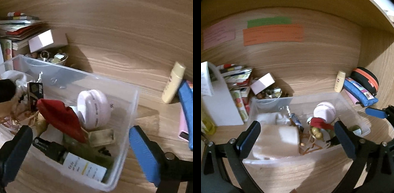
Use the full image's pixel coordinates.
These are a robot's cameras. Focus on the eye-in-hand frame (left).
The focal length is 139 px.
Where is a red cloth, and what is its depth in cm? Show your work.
Position in the image: (64, 116)
Opposite edges: (37, 100), (88, 134)
Size in the image = √((88 − 37)² + (134 − 100)²) = 61 px
Physical size ≈ 8.2 cm
Depth = focal length × physical size ÷ size in the image = 139 × 8.2 ÷ 61 = 18.7 cm
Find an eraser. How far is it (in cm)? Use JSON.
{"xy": [102, 136], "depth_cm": 19.3}
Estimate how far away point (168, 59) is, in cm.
27.7
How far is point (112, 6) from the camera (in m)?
0.262
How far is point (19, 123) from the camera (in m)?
0.180
